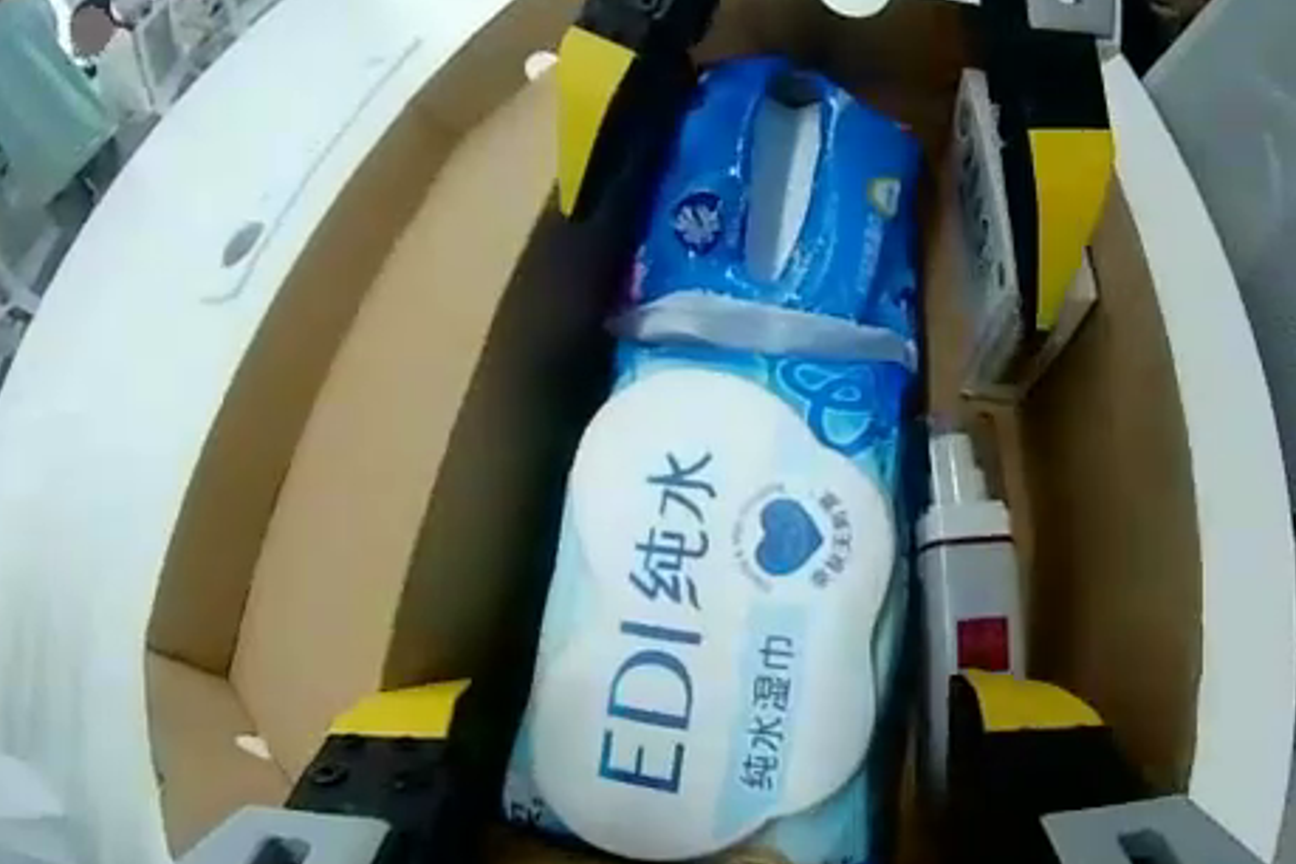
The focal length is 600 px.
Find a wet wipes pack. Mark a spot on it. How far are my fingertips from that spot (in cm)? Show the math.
Where the fingertips would meet: pixel (689, 657), depth ≈ 12.4 cm
Wet wipes pack: pixel (727, 591), depth ≈ 12.0 cm
Forward = object depth − fingertip depth = 12.0 − 12.4 = -0.4 cm
Right of the fingertips ≈ 0.8 cm
Down from the fingertips ≈ -1.7 cm
Distance = √(forward² + right² + down²) = √((-0.4)² + 0.8² + (-1.7)²) = 1.9 cm
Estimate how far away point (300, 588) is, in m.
0.143
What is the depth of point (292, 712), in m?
0.116
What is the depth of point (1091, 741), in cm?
7.0
